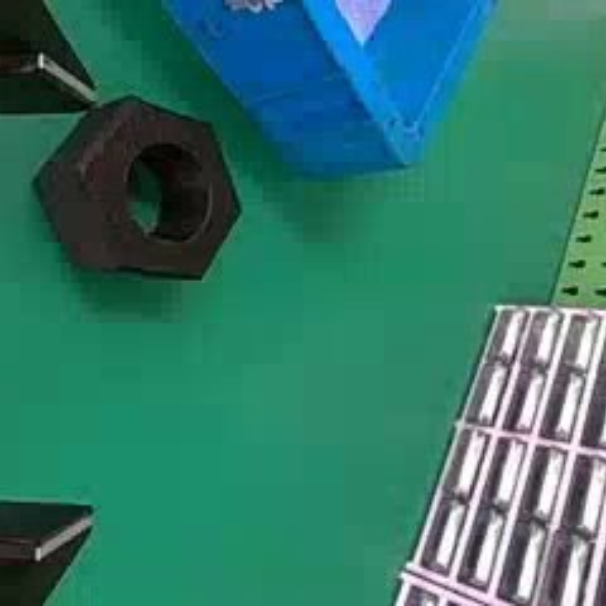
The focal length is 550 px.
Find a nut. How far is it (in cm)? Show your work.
Position in the image: (127, 132)
Endpoints: (112, 269), (168, 112)
Apparent span = √((168 − 112)² + (269 − 112)²) = 167 px
Physical span ≈ 8.6 cm
Distance from the camera = focal length × physical span / apparent span = 550 × 8.6 / 167 = 28.3 cm
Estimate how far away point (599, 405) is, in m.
0.55
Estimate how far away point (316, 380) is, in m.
0.45
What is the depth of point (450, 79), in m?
0.39
